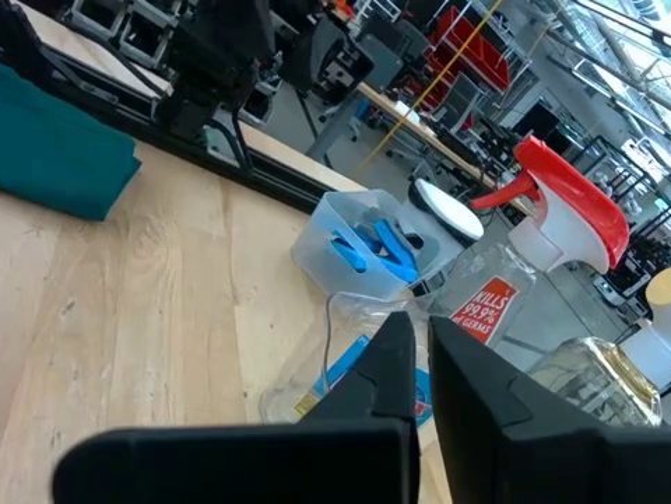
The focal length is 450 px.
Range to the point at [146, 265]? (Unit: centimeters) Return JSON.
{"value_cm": 39.0}
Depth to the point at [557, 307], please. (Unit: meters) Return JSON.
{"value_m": 4.442}
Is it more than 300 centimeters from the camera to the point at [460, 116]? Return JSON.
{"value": true}
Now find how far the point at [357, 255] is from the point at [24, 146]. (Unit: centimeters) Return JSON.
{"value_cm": 30.0}
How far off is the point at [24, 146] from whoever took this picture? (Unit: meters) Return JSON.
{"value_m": 0.366}
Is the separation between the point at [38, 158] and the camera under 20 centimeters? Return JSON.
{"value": false}
